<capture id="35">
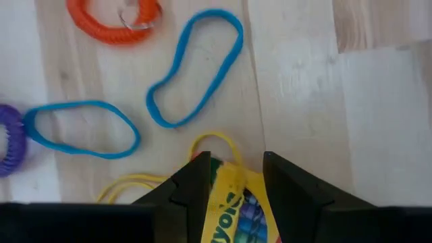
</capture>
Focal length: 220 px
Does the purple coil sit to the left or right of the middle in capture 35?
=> Left
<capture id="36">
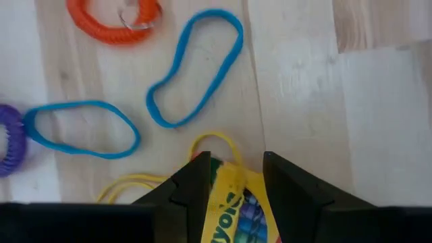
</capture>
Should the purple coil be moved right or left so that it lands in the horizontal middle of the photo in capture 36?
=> Right
